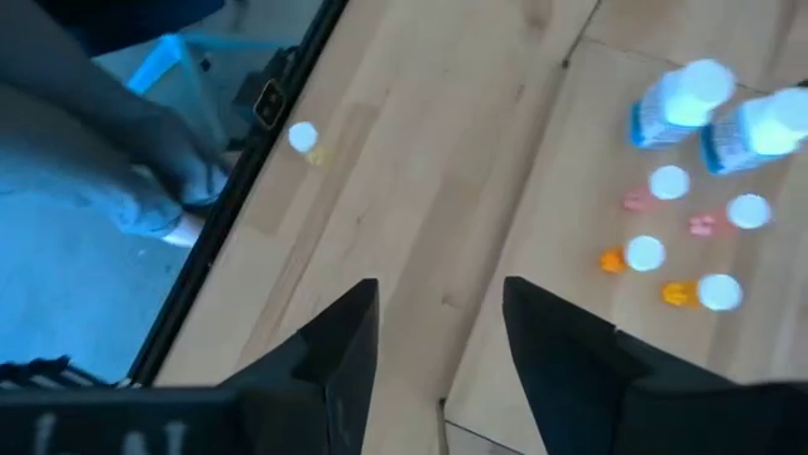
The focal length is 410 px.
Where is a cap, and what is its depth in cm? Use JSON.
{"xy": [720, 288], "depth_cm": 30.6}
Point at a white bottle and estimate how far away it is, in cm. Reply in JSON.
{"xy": [679, 101], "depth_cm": 32.5}
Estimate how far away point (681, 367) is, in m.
0.061
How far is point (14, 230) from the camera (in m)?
1.280
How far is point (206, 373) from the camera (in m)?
0.418
